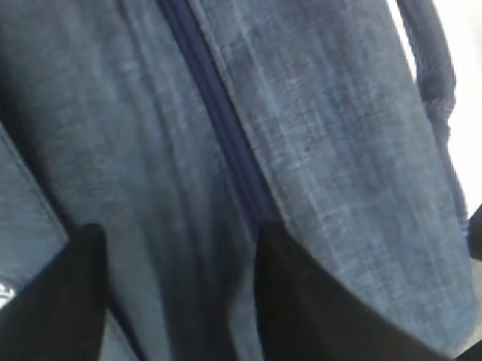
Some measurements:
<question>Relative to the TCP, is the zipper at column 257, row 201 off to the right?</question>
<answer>yep</answer>
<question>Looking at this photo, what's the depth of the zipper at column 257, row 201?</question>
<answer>roughly 11.4cm</answer>
